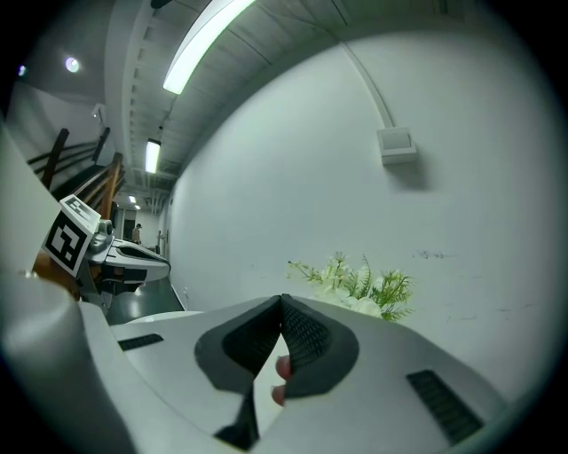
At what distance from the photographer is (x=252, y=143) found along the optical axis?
2.137 ft

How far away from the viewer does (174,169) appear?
2357 millimetres

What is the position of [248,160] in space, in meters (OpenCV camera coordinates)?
(-0.191, -0.361, 0.655)

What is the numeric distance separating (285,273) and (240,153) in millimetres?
706

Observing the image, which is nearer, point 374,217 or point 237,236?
point 374,217

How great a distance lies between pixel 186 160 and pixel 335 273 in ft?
9.128

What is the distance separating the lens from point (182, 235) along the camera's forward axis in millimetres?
1453

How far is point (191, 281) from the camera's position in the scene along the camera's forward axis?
3.758ft

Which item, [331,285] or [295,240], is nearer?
[331,285]

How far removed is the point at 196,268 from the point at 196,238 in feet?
0.873

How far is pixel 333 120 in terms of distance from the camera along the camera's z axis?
1.214ft

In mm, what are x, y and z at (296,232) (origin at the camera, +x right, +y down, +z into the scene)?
(41, 13, 433)

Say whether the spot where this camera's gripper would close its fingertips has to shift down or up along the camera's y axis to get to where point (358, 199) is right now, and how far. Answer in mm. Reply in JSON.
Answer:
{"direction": "up", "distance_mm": 128}

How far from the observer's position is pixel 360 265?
0.995 feet

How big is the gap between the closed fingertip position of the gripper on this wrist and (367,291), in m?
0.125

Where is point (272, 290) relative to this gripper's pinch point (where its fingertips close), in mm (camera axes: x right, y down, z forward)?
(-39, 180, 372)

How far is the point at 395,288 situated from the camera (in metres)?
0.122

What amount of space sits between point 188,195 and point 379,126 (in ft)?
6.024

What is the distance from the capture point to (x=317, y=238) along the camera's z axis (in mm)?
386

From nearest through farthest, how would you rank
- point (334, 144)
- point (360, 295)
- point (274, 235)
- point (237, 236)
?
point (360, 295) → point (334, 144) → point (274, 235) → point (237, 236)

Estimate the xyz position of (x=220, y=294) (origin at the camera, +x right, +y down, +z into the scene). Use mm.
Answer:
(-390, 406, 731)

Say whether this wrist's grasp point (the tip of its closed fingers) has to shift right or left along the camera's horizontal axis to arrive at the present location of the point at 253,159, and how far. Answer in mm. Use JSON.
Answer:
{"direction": "left", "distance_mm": 149}

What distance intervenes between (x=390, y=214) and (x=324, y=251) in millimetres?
198

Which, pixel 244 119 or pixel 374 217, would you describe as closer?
pixel 374 217

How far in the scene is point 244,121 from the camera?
754 millimetres

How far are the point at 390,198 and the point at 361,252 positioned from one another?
0.151m

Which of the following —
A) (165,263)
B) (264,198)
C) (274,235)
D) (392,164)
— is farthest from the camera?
(264,198)
